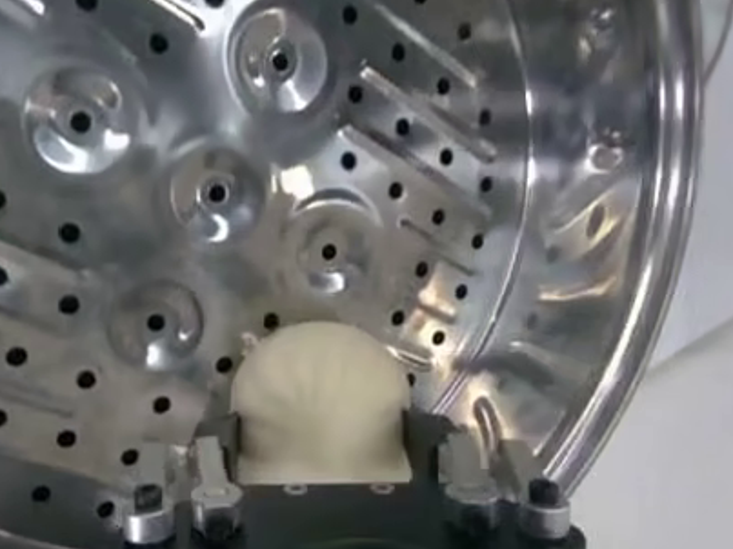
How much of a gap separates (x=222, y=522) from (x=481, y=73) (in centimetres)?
20.5

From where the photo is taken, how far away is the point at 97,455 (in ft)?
0.720

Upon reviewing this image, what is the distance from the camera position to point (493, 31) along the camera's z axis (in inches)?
10.14

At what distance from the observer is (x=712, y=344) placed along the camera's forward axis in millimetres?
608

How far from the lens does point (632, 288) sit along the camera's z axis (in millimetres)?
235

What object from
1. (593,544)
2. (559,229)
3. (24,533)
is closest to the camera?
(24,533)

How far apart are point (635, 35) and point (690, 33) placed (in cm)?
1.7

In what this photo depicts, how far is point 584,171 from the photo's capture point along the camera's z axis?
0.257 metres

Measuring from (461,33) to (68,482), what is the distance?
23.6 centimetres

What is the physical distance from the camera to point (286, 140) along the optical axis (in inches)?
8.94

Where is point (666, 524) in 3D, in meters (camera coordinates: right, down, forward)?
(0.206, 0.174, 0.434)

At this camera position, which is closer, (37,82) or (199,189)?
(37,82)

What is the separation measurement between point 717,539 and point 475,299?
27.8 cm

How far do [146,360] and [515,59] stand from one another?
7.69 inches

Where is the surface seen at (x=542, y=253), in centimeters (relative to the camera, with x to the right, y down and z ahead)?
(7.6, -0.9, 27.4)

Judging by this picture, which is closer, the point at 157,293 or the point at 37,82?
the point at 37,82

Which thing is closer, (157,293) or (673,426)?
(157,293)

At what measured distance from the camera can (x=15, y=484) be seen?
0.200 metres

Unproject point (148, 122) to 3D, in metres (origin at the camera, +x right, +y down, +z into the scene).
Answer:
(-0.076, -0.053, 0.202)

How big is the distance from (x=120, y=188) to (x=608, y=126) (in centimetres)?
18.4

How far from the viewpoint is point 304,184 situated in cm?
23.4

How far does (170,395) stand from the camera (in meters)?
0.226

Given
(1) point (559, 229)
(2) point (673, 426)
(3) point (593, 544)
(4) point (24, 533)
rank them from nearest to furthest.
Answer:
(4) point (24, 533)
(1) point (559, 229)
(3) point (593, 544)
(2) point (673, 426)
